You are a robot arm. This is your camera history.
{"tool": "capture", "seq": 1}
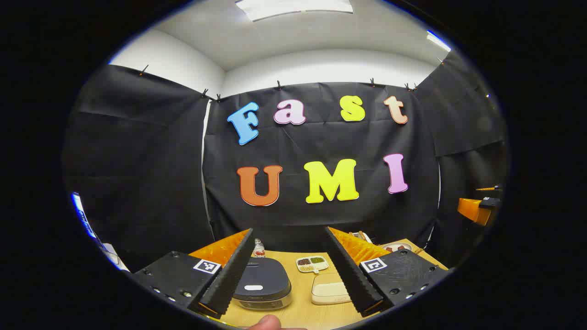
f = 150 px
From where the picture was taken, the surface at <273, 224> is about 834 millimetres away.
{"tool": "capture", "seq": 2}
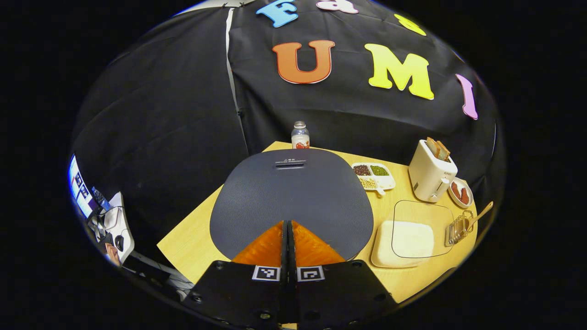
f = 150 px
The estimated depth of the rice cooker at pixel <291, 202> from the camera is 168 millimetres.
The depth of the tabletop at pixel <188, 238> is 258 millimetres.
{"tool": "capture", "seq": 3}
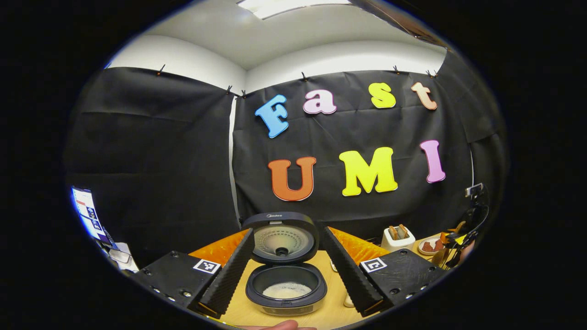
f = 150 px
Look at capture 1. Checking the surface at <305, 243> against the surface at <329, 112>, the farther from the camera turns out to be the surface at <329, 112>.
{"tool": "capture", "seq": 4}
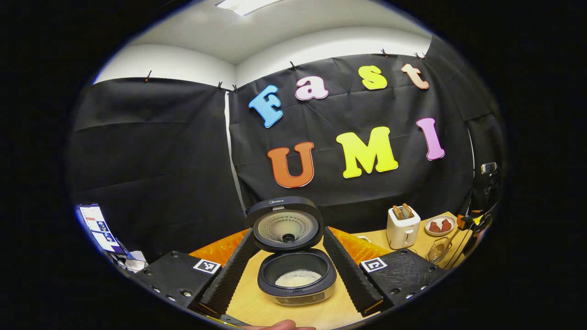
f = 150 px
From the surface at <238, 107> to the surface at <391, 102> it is 1122 millimetres.
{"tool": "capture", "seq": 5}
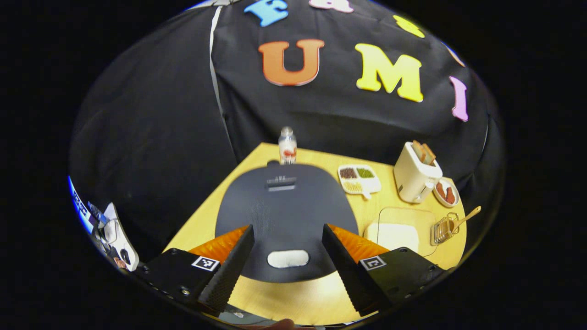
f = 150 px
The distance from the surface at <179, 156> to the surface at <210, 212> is 485 millimetres.
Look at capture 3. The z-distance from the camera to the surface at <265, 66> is 1601 millimetres.
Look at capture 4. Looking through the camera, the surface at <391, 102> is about 653 millimetres away.
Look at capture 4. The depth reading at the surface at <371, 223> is 693 millimetres.
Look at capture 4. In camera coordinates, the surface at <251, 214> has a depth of 338 millimetres.
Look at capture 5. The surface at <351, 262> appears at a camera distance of 75 millimetres.
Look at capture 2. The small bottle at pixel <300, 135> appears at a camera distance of 420 millimetres.
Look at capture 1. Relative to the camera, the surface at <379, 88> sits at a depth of 893 millimetres.
